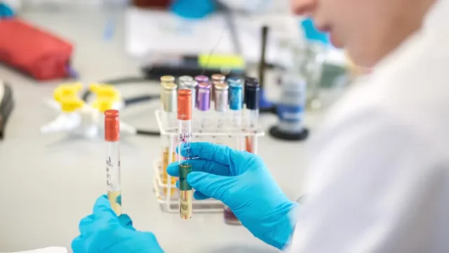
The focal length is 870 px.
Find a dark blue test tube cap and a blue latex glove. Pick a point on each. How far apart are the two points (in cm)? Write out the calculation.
Dark blue test tube cap: pixel (252, 93), depth ≈ 102.8 cm
Blue latex glove: pixel (241, 189), depth ≈ 94.9 cm
Difference across the image ≈ 10.9 cm
Depth difference = 102.8 − 94.9 = 7.9 cm
Straight-line distance = √(difference across the image² + depth difference²) = √(10.9² + 7.9²) = 13.5 cm
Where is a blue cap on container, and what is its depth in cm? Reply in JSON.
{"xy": [236, 94], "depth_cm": 100.8}
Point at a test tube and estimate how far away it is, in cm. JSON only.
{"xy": [237, 128], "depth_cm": 103.4}
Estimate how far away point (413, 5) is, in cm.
73.9
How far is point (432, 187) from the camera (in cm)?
68.8
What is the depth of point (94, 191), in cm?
106.9
